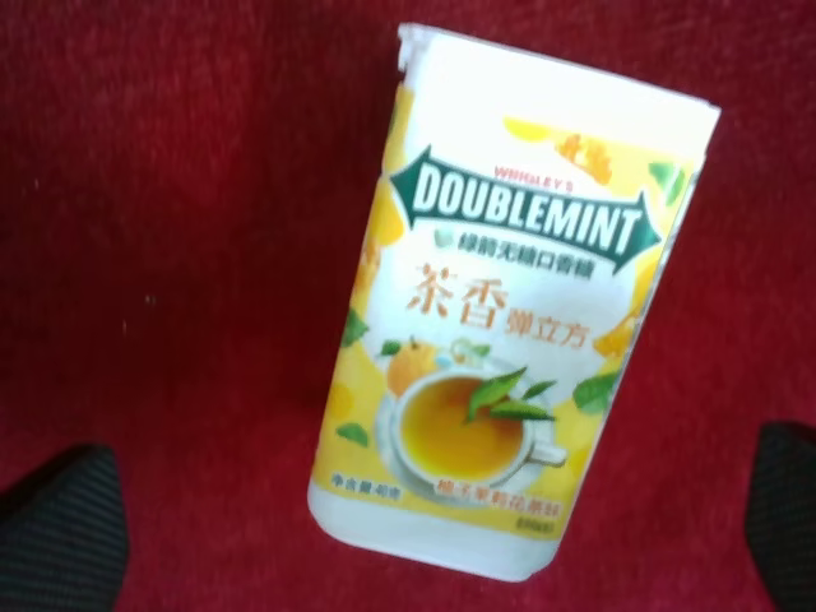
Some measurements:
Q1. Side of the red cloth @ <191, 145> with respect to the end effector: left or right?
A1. left

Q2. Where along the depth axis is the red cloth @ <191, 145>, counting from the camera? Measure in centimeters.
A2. 14.2 centimeters

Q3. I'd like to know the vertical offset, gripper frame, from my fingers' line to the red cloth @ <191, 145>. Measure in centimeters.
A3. 4.4 centimeters up

